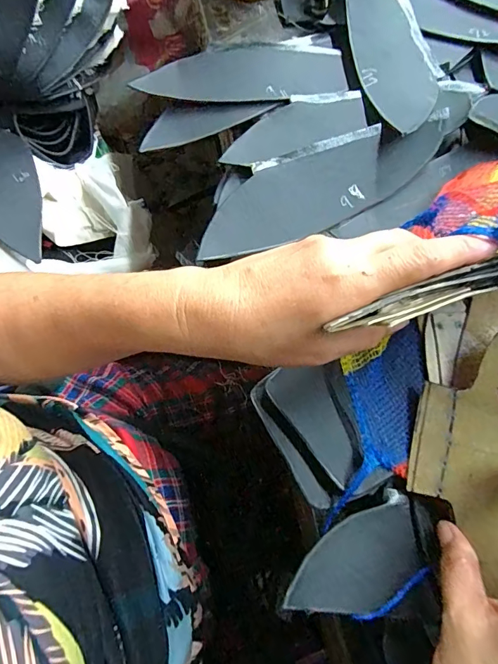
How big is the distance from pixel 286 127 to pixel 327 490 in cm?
28.5

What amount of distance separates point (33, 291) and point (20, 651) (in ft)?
0.624

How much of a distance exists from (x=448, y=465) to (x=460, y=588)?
0.065m

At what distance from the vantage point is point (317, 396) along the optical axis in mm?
286

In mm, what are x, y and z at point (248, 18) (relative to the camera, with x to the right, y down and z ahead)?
(-1, -336, 421)

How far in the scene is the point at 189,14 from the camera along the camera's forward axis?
24.92 inches

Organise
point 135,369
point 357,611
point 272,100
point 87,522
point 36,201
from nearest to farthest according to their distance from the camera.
point 357,611 < point 87,522 < point 272,100 < point 36,201 < point 135,369

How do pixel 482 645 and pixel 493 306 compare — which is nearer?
pixel 482 645

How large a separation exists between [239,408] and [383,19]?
0.437 meters

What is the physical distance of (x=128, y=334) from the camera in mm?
233

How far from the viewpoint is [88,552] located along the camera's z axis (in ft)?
0.908

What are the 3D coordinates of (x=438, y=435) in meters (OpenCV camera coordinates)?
(0.120, 0.064, 0.268)

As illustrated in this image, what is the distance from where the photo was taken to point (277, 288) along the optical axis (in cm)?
20.5

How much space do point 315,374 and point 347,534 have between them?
0.327 ft

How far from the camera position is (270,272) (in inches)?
8.36

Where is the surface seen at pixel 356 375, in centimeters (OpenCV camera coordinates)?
(7.0, 2.7, 27.6)

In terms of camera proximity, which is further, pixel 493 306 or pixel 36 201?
pixel 36 201

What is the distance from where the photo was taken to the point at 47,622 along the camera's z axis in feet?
0.725

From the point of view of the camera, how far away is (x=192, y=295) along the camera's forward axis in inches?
8.59

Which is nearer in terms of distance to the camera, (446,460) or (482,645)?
(482,645)

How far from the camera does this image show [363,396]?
27.4 centimetres

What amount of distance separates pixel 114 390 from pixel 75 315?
0.781 feet

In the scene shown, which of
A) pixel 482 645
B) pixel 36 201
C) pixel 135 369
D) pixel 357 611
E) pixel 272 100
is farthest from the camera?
pixel 135 369
